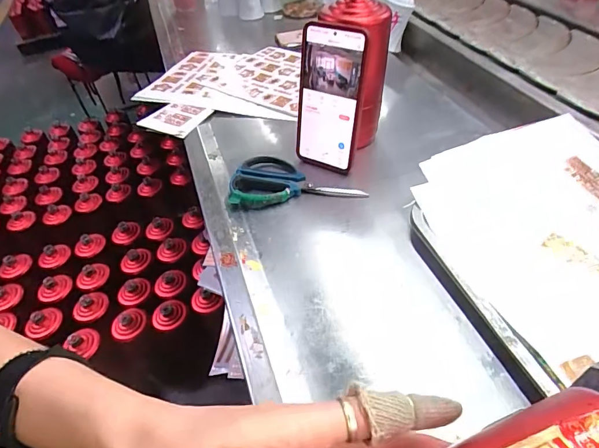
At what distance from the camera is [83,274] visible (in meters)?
0.977

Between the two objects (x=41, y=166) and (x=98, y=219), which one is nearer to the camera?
(x=98, y=219)

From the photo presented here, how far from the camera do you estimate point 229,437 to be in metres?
0.181

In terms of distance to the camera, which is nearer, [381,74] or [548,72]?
[381,74]

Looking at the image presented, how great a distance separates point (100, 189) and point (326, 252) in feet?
3.417

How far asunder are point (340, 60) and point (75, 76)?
52.05 inches

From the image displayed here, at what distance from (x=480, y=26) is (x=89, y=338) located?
34.77 inches

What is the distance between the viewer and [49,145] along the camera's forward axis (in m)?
1.395

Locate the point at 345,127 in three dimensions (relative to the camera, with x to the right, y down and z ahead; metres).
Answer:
(0.056, -0.119, 0.499)

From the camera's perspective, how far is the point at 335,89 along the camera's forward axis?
1.586ft

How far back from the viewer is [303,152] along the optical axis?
541mm

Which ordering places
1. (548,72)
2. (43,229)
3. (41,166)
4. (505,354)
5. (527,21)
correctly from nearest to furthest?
(505,354) < (548,72) < (527,21) < (43,229) < (41,166)

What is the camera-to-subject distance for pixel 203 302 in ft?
2.954

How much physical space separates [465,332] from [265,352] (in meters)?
0.176

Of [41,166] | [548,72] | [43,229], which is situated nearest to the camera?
[548,72]

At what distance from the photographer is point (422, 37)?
32.74 inches

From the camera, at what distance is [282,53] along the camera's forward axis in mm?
819

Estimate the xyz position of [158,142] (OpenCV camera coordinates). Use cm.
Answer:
(-47.3, -27.4, 136.2)

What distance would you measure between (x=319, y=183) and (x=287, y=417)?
0.347 meters

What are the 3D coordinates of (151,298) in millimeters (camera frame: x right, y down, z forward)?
(-341, 172, 937)

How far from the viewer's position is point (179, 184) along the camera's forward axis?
1.239 m

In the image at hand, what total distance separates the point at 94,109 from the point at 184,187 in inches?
38.42
